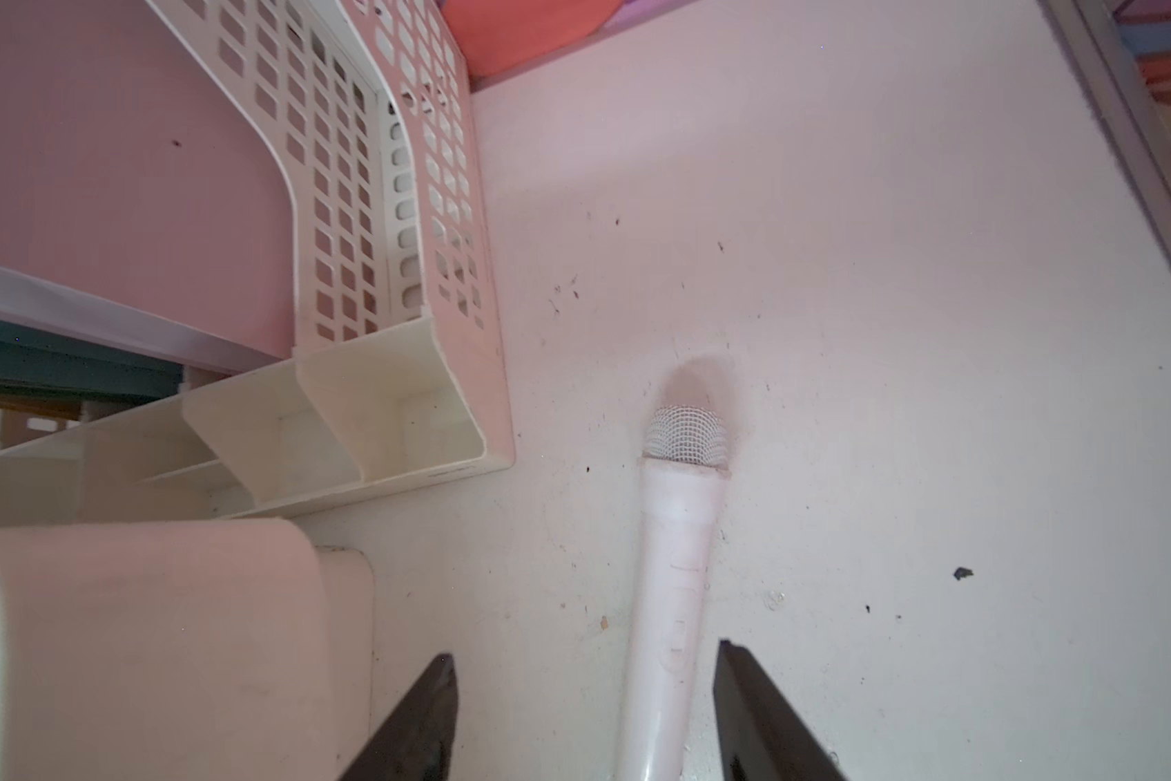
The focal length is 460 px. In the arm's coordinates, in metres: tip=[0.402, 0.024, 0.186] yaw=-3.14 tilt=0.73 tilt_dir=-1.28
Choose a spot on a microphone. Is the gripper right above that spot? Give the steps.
Microphone: pixel (673, 574)
Spot straight below the gripper: (658, 594)
Error right in the image ≈ 0.008 m
Error up in the image ≈ 0.009 m
Image right, in the arm's axes = (cos(yaw), sin(yaw)) = (cos(-3.14), sin(-3.14)) = (-1.000, -0.002)
Image up, in the arm's axes = (-sin(yaw), cos(yaw)) = (0.002, -1.000)
Move = error right × image right + error up × image up = 0.008 × (-1.000, -0.002) + 0.009 × (0.002, -1.000) = (-0.008, -0.009) m
New position = tip + move = (0.402, 0.024) + (-0.008, -0.009) = (0.394, 0.015) m
Length of the move = √((-0.008)² + (-0.009)²) = 0.012 m
Lined up (within 0.02 m)? 0.012 < 0.02, so yes
